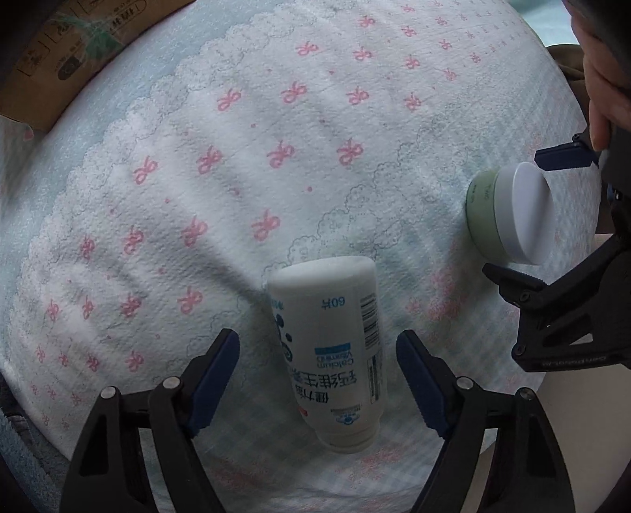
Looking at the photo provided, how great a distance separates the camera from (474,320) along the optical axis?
0.488ft

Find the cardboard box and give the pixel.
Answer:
(59, 59)

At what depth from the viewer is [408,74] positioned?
0.375 ft

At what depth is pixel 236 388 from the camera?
0.124m

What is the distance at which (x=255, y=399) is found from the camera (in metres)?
0.127

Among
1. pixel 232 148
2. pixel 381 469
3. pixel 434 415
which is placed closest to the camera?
pixel 434 415

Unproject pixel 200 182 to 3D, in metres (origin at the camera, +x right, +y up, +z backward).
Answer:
(-0.059, 0.045, -0.108)

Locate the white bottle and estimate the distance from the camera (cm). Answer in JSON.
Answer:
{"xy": [327, 355], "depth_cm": 8.7}

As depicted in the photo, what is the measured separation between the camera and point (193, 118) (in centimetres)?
10.1

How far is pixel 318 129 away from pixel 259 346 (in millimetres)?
122

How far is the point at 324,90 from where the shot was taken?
0.110 metres

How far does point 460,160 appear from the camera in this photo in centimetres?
13.0

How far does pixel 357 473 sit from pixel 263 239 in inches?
7.79

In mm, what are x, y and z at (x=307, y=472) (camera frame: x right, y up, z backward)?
(-7, -153, -136)

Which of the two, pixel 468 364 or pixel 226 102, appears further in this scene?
pixel 468 364

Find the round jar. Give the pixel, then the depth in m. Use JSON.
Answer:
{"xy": [509, 213], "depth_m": 0.102}

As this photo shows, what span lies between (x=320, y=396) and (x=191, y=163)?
0.129 metres

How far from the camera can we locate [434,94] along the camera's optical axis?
0.392 feet

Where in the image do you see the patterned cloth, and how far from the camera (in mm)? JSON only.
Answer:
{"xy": [237, 178], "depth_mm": 112}

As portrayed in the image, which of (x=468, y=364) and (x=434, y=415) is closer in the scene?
(x=434, y=415)

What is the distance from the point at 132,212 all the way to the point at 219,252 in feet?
0.190
